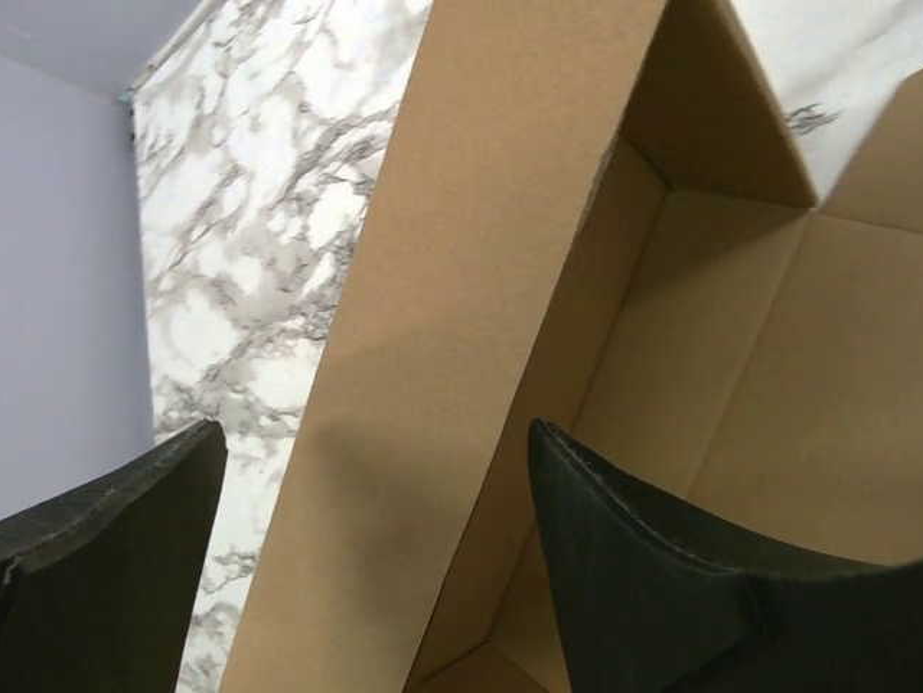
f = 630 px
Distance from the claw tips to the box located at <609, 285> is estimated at 0.172 meters.
